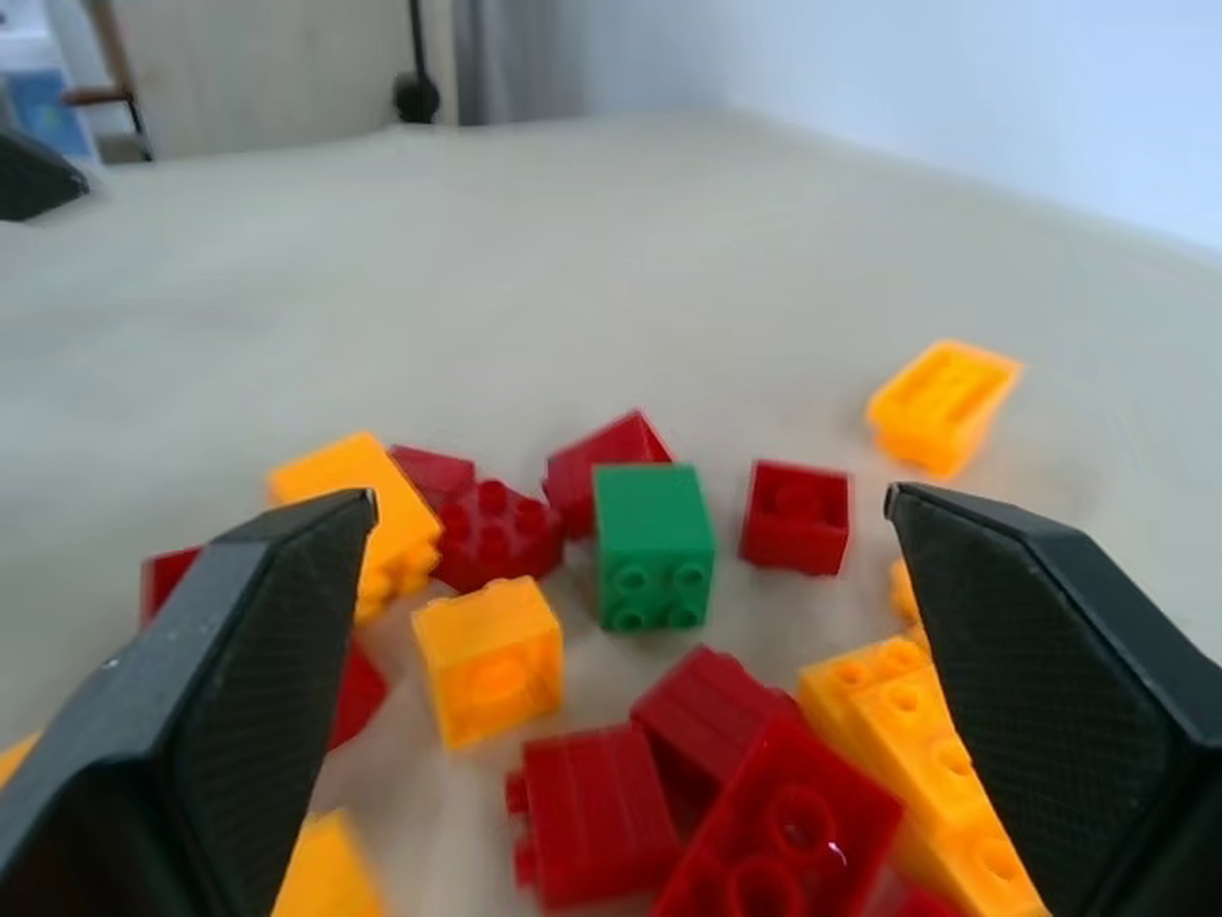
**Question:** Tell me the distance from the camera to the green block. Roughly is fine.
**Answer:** around 0.20 meters

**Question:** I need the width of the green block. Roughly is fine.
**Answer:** around 0.03 meters

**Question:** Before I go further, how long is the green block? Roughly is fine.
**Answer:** around 0.05 meters

